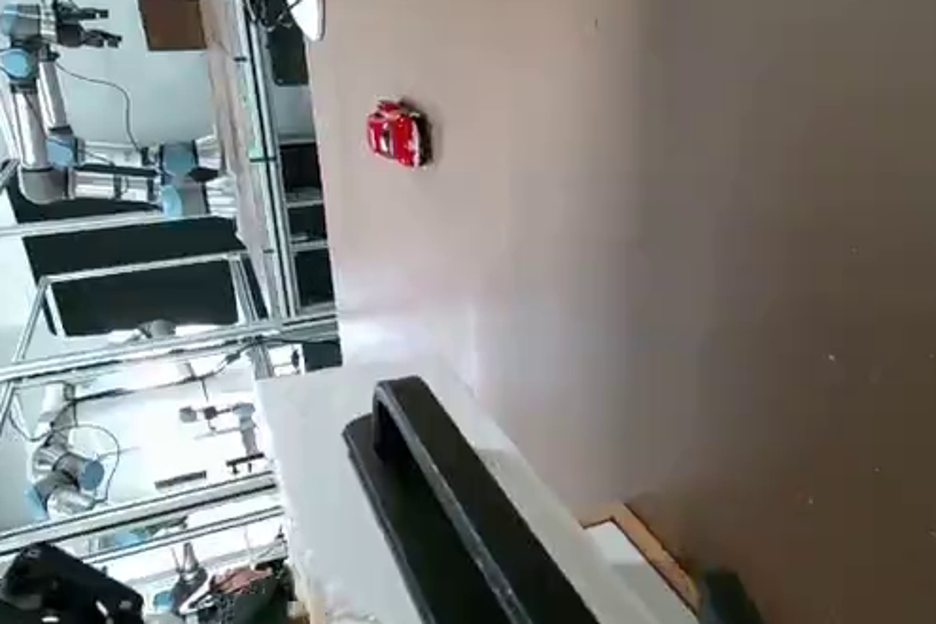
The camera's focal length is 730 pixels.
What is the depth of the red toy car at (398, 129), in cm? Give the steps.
Physical span ~ 5.5 cm
Opposite edges: (398, 103), (398, 161)
Span in the image = 161 - 103 = 58 px
Depth = focal length * physical span / span in the image = 730 * 5.5 / 58 = 69.2 cm
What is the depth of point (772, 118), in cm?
26.8
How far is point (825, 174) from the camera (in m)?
0.249
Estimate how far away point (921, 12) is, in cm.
20.6
